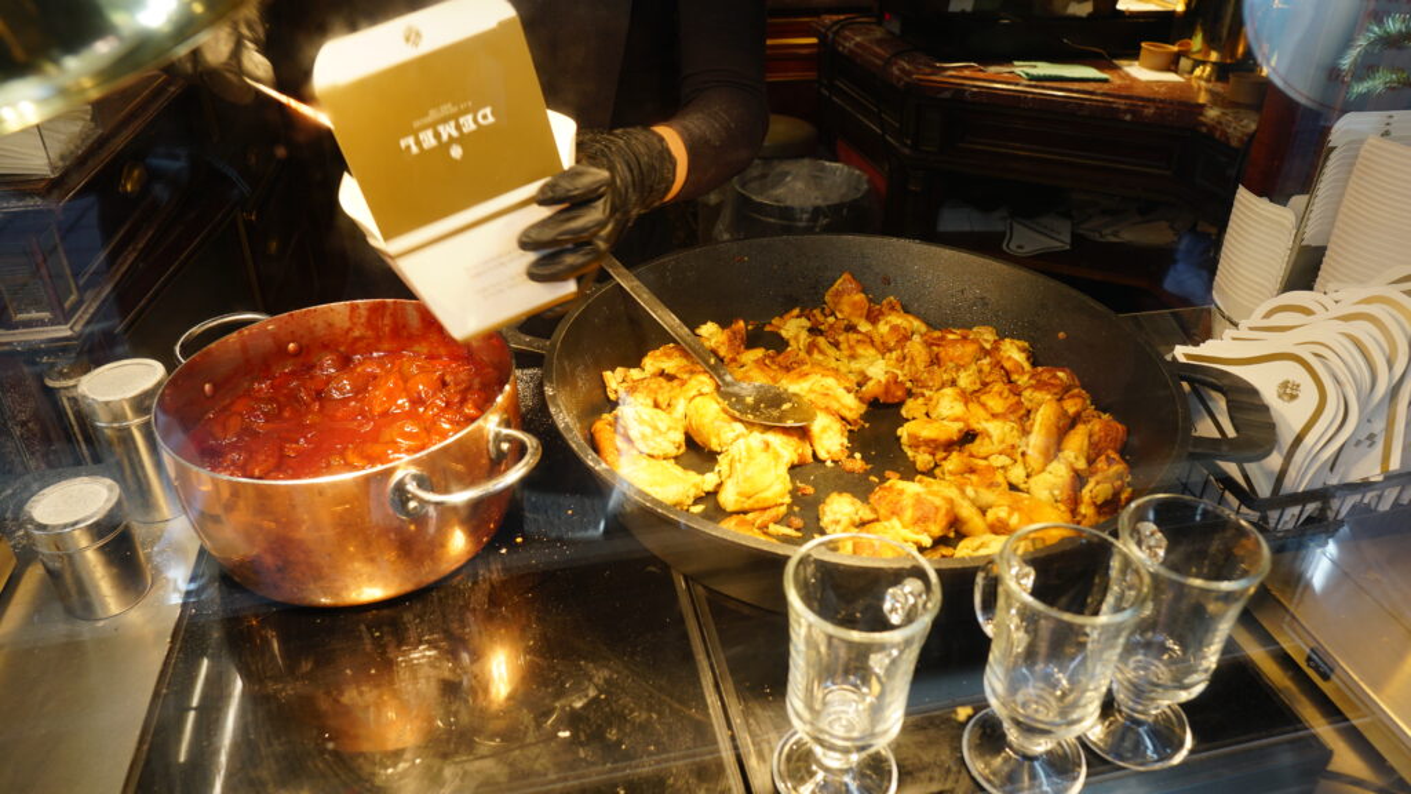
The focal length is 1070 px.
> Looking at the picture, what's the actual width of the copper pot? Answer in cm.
22.3
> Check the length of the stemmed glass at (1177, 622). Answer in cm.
15.4
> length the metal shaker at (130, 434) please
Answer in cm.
11.6
